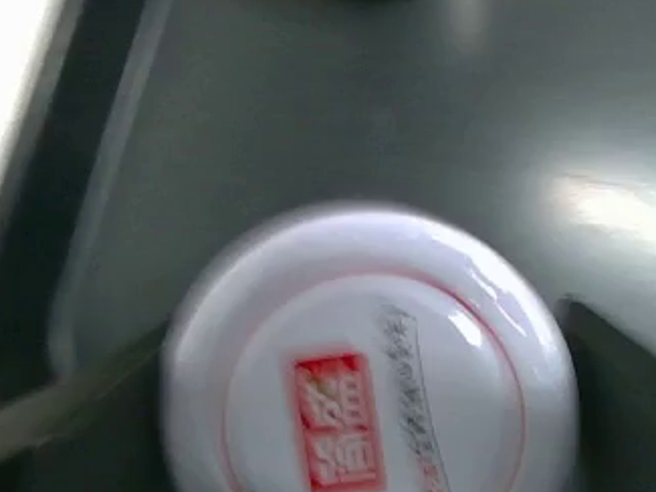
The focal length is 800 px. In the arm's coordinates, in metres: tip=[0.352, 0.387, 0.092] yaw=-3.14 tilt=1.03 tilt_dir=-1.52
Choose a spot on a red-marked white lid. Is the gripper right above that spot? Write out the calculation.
Red-marked white lid: pixel (370, 406)
Spot straight below the gripper: (384, 325)
Offset right in the picture ≈ 0.002 m
Offset up in the picture ≈ -0.012 m
Picture right, in the arm's axes = (cos(yaw), sin(yaw)) = (cos(-3.14), sin(-3.14)) = (-1.000, -0.002)
Picture up, in the arm's axes = (-sin(yaw), cos(yaw)) = (0.002, -1.000)
Move = offset right × picture right + offset up × picture up = 0.002 × (-1.000, -0.002) + (-0.012) × (0.002, -1.000) = (-0.002, 0.012) m
New position = tip + move = (0.352, 0.387) + (-0.002, 0.012) = (0.350, 0.399) m
Length of the move = √((-0.002)² + 0.012²) = 0.012 m
Lined up (within 0.02 m)? 0.012 < 0.02, so yes
